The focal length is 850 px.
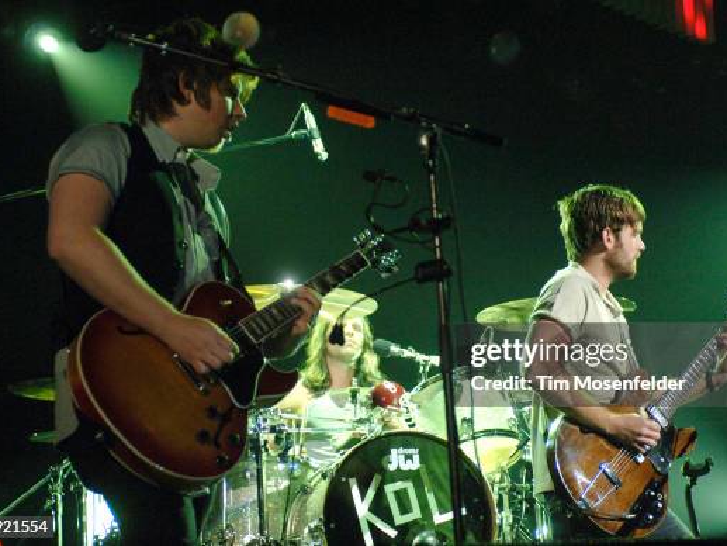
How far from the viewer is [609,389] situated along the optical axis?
3.69 metres

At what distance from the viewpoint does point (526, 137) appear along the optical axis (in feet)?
26.5

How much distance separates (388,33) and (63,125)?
9.56 ft

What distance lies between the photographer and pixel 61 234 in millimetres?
2410

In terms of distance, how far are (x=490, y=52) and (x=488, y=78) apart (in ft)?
0.75

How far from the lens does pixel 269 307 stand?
2.88 m

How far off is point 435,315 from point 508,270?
84 cm

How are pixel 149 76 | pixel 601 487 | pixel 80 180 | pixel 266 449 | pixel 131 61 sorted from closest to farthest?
1. pixel 80 180
2. pixel 149 76
3. pixel 601 487
4. pixel 266 449
5. pixel 131 61

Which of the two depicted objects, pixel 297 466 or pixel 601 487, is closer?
pixel 601 487

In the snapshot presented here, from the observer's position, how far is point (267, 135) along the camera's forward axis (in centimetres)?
782

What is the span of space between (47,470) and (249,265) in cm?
244

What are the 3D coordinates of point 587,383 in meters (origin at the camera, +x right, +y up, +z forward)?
(0.96, -0.48, 3.65)

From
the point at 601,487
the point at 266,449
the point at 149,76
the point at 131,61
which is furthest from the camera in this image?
the point at 131,61

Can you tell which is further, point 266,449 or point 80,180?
point 266,449

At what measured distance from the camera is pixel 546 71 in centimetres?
789

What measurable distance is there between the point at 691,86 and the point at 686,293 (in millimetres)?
1922

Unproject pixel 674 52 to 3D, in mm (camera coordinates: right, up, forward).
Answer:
(2819, 1996, 7667)

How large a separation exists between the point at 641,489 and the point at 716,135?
5.24 m

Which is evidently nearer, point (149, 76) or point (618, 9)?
point (149, 76)

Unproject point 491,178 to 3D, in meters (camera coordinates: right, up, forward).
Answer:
(1.23, 0.91, 8.12)

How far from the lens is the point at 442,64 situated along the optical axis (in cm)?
781

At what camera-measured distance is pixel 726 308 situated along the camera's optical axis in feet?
26.0

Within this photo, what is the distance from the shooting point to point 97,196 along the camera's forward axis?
2491 mm
